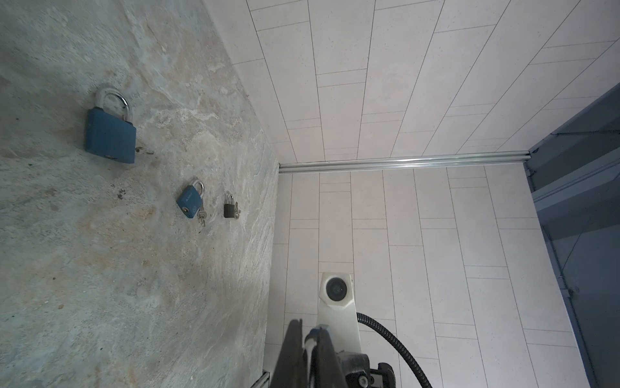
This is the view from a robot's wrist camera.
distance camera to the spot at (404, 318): 0.724 meters
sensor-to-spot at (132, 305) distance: 0.258 meters
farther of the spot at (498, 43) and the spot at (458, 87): the spot at (458, 87)
